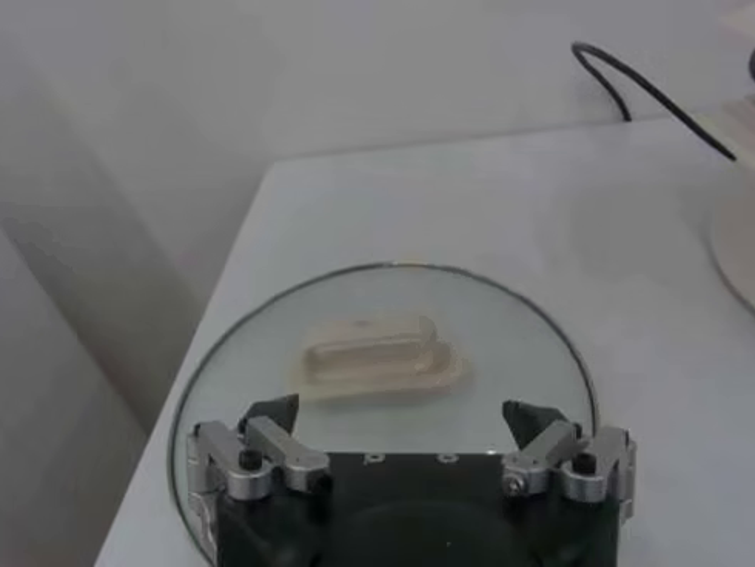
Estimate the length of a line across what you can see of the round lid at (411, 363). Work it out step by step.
Physical size ≈ 28.1 cm
Endpoints: (174, 423), (558, 327)
Apparent size = sqrt((558 - 174)^2 + (423 - 327)^2) = 396 px
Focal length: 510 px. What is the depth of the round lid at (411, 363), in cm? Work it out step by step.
Depth = focal length * physical size / apparent size = 510 * 28.1 / 396 = 36.2 cm
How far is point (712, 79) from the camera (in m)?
0.61
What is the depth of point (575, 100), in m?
0.62
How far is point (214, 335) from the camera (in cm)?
41.6
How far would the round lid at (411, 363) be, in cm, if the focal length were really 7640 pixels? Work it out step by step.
Depth = focal length * physical size / apparent size = 7640 * 28.1 / 396 = 542.1 cm
